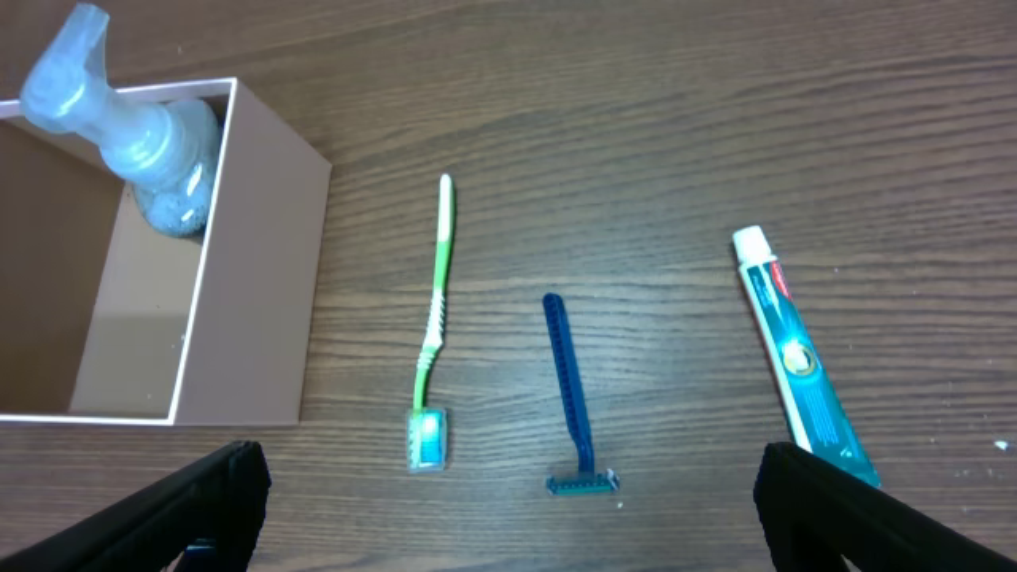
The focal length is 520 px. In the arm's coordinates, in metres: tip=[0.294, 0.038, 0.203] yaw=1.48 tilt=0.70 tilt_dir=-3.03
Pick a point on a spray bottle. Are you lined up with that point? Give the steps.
Spray bottle: pixel (156, 140)
Where the gripper would land if it went straight down: (567, 437)
Offset right in the image ≈ -0.189 m
Offset up in the image ≈ 0.139 m
Image right, in the arm's axes = (cos(yaw), sin(yaw)) = (cos(1.48), sin(1.48)) = (0.091, 0.996)
Image up, in the arm's axes = (-sin(yaw), cos(yaw)) = (-0.996, 0.091)
Move = offset right × image right + offset up × image up = -0.189 × (0.091, 0.996) + 0.139 × (-0.996, 0.091) = (-0.156, -0.176) m
New position = tip + move = (0.294, 0.038) + (-0.156, -0.176) = (0.138, -0.138) m
Length of the move = √((-0.156)² + (-0.176)²) = 0.235 m
Lined up (within 0.02 m)? 0.235 ≥ 0.02, so no
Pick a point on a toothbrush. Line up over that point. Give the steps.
Toothbrush: pixel (425, 420)
Where the gripper would land if it went straight down: (567, 437)
Offset right in the image ≈ -0.083 m
Offset up in the image ≈ 0.009 m
Image right, in the arm's axes = (cos(yaw), sin(yaw)) = (cos(1.48), sin(1.48)) = (0.091, 0.996)
Image up, in the arm's axes = (-sin(yaw), cos(yaw)) = (-0.996, 0.091)
Move = offset right × image right + offset up × image up = -0.083 × (0.091, 0.996) + 0.009 × (-0.996, 0.091) = (-0.017, -0.082) m
New position = tip + move = (0.294, 0.038) + (-0.017, -0.082) = (0.277, -0.044) m
Length of the move = √((-0.017)² + (-0.082)²) = 0.084 m
Lined up before the move (within 0.02 m)? 0.084 ≥ 0.02, so no
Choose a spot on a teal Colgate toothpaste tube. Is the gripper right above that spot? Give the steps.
Teal Colgate toothpaste tube: pixel (817, 418)
Where the gripper would land if it went straight down: (567, 437)
Offset right in the image ≈ 0.128 m
Offset up in the image ≈ 0.012 m
Image right, in the arm's axes = (cos(yaw), sin(yaw)) = (cos(1.48), sin(1.48)) = (0.091, 0.996)
Image up, in the arm's axes = (-sin(yaw), cos(yaw)) = (-0.996, 0.091)
Move = offset right × image right + offset up × image up = 0.128 × (0.091, 0.996) + 0.012 × (-0.996, 0.091) = (0.000, 0.129) m
New position = tip + move = (0.294, 0.038) + (0.000, 0.129) = (0.294, 0.167) m
Length of the move = √(0.000² + 0.129²) = 0.129 m
Lined up (within 0.02 m)? 0.129 ≥ 0.02, so no
